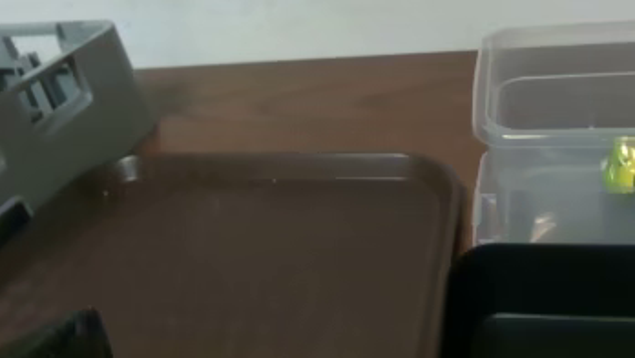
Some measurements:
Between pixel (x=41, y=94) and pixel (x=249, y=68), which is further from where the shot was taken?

pixel (x=249, y=68)

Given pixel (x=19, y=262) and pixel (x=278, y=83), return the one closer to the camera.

pixel (x=19, y=262)

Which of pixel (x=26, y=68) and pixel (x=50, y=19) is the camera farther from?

pixel (x=50, y=19)

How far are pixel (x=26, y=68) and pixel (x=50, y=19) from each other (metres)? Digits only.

0.133

